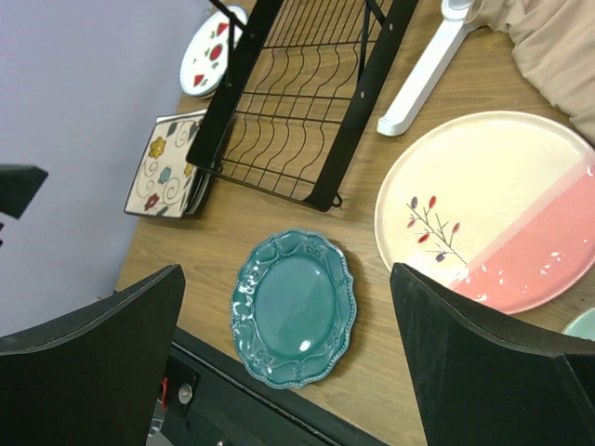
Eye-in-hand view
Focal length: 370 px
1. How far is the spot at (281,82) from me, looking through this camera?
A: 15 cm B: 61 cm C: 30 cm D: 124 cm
B: 61 cm
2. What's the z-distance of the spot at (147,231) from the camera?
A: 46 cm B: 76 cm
B: 76 cm
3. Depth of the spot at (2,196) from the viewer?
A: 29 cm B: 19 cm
A: 29 cm
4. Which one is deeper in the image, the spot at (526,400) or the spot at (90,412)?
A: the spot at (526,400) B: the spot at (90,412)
B: the spot at (90,412)
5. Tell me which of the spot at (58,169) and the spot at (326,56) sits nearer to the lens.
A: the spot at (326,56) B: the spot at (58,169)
A: the spot at (326,56)
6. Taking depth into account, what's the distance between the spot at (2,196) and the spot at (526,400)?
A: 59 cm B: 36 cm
B: 36 cm
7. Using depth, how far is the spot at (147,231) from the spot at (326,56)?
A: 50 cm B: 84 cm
A: 50 cm
